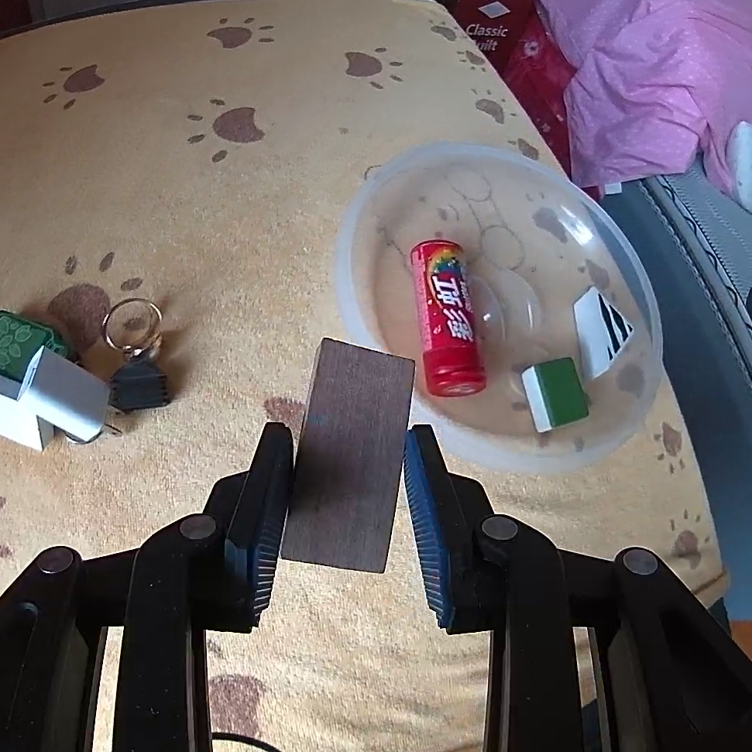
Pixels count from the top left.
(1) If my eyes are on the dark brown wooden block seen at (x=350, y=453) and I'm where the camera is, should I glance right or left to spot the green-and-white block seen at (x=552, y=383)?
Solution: right
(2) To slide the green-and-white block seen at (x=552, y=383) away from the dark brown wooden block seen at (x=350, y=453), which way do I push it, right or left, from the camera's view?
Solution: right
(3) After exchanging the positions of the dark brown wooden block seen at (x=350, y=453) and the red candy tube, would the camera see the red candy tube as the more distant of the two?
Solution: no
